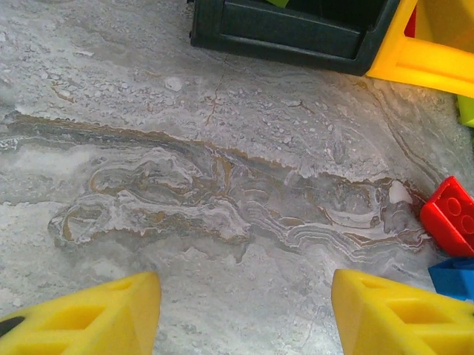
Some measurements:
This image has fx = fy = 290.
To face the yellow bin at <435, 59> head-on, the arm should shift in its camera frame up.
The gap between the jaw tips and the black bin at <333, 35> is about 0.162 metres.
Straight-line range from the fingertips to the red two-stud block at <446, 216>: 0.174 metres.
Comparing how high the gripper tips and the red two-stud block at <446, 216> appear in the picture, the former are lower.
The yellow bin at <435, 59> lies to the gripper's right.
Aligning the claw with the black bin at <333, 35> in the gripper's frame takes 0.055 metres to the right and 0.075 metres up.
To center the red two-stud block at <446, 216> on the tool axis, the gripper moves 0.138 metres to the right and 0.037 metres down.
